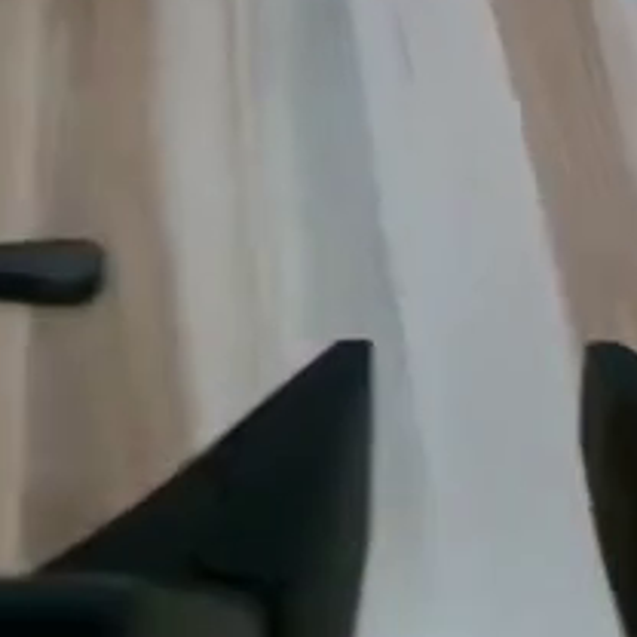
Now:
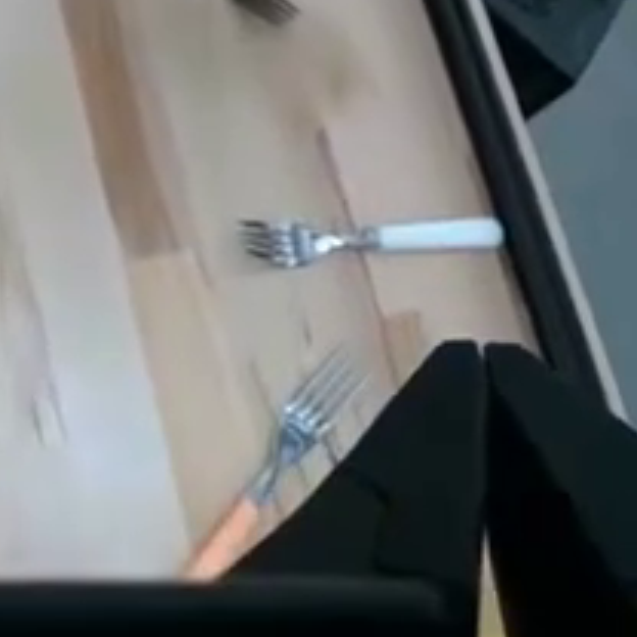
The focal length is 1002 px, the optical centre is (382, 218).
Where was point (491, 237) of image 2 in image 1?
out of view
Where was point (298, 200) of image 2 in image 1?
out of view
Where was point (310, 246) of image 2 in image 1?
out of view
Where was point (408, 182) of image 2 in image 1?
out of view
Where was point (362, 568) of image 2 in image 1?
on the gripper
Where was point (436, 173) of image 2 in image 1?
out of view
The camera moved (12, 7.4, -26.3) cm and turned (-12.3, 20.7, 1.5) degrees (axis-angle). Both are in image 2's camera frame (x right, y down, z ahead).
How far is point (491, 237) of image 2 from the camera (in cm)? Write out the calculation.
Same point in image 1: out of view, so can't triangulate
Depth by eye ≈ 58.5 cm
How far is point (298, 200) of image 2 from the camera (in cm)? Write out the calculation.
Same point in image 1: out of view, so can't triangulate
Depth by eye ≈ 54.4 cm
